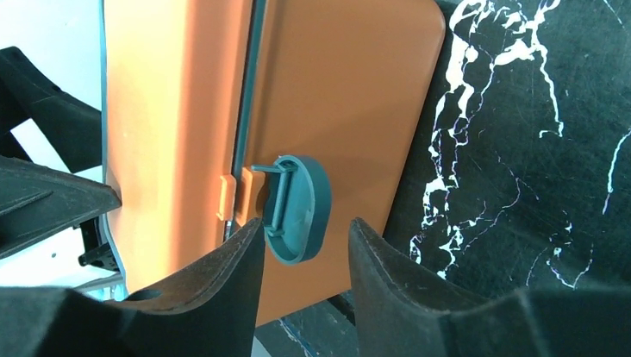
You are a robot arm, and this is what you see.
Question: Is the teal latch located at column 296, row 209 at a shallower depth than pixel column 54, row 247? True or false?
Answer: true

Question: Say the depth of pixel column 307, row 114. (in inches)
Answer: 6.7 in

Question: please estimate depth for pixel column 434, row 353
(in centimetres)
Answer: 5.3 cm

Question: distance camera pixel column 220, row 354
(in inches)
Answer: 3.0 in

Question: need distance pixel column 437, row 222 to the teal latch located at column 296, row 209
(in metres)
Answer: 0.111 m

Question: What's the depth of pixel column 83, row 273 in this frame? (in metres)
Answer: 0.415 m

